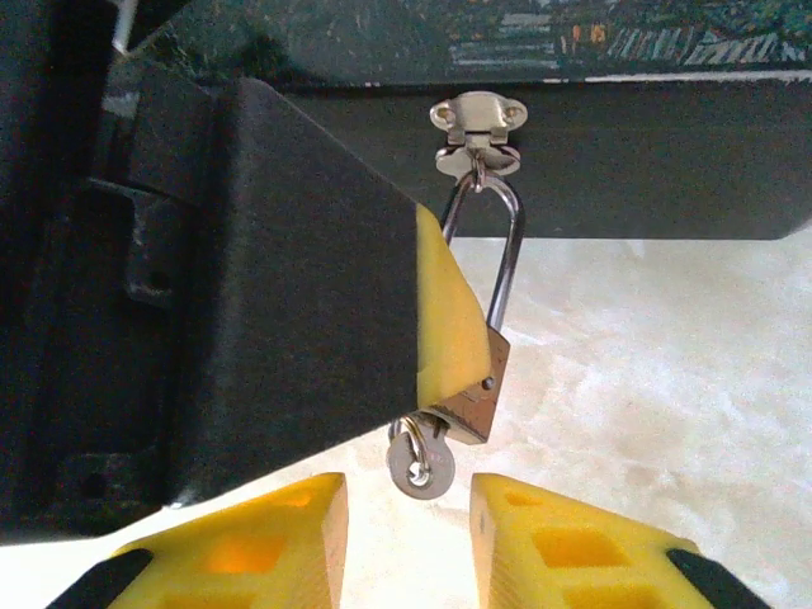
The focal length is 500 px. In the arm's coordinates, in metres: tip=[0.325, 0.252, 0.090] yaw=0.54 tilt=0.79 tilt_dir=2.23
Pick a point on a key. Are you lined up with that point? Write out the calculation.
Key: pixel (420, 464)
Spot straight below the gripper: (415, 496)
Gap right in the image ~ 0.001 m
Gap up in the image ~ 0.006 m
Image right, in the arm's axes = (cos(yaw), sin(yaw)) = (cos(0.54), sin(0.54)) = (0.858, 0.514)
Image up, in the arm's axes = (-sin(yaw), cos(yaw)) = (-0.514, 0.858)
Move = gap right * image right + gap up * image up = 0.001 * (0.858, 0.514) + 0.006 * (-0.514, 0.858) = (-0.002, 0.006) m
Goal = tip + move = (0.325, 0.252) + (-0.002, 0.006) = (0.323, 0.258) m
Length of the move = sqrt((-0.002)**2 + 0.006**2) = 0.006 m
Lined up (within 0.02 m)? 0.006 < 0.02, so yes
